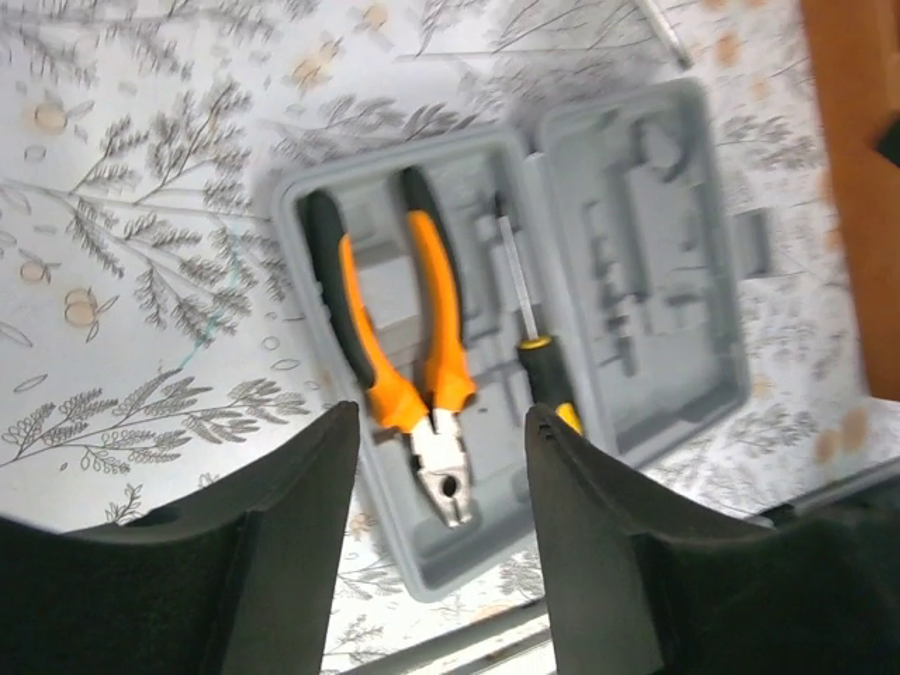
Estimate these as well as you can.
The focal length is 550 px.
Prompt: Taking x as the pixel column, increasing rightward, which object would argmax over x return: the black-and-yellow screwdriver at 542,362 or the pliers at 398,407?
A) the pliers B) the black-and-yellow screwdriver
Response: B

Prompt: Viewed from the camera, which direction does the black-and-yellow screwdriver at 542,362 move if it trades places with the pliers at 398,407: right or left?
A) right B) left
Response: B

